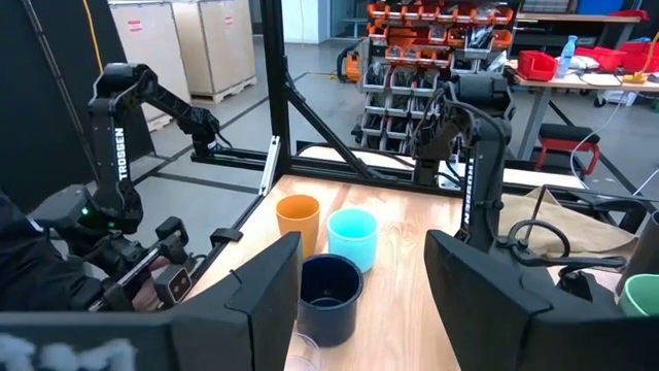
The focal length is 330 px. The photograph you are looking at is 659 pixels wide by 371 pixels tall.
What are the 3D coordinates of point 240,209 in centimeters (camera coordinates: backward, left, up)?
(-222.2, 60.2, -15.2)

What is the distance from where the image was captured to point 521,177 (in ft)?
2.721

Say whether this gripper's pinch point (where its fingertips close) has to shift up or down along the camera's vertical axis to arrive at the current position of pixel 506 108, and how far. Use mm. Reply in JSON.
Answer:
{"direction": "up", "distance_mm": 125}

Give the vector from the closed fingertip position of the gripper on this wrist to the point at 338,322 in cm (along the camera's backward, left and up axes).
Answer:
(-31.9, 0.1, -15.5)

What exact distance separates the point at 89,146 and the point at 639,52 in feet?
11.940

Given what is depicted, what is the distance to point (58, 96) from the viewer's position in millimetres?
2008

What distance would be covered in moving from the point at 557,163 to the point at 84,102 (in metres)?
3.305

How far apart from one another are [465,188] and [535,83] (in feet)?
6.256

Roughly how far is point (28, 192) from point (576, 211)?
265.4 cm

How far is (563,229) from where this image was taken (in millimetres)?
621

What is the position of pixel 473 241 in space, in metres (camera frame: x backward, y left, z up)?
(-0.432, -0.186, -0.071)

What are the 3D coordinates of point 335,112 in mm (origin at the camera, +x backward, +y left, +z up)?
(-3625, -50, 807)

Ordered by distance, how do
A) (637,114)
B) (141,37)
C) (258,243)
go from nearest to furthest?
(258,243)
(141,37)
(637,114)

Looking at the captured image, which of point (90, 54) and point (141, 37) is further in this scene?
point (141, 37)

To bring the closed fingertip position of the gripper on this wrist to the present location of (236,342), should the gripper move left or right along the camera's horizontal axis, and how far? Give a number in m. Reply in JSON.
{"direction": "left", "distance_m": 0.025}

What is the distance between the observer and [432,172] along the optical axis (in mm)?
775

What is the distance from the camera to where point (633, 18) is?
10.525 ft

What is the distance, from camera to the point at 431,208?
0.741 m

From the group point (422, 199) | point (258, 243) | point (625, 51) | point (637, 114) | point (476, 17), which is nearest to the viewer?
point (258, 243)

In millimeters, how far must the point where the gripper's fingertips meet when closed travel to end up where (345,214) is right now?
466

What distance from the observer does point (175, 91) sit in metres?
3.467

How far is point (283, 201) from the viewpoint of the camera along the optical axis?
585mm

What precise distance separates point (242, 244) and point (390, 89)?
1868mm

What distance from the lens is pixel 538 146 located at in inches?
95.84

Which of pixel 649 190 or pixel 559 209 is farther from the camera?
pixel 649 190

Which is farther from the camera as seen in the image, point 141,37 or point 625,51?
point 141,37

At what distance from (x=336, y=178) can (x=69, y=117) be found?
214.0 cm
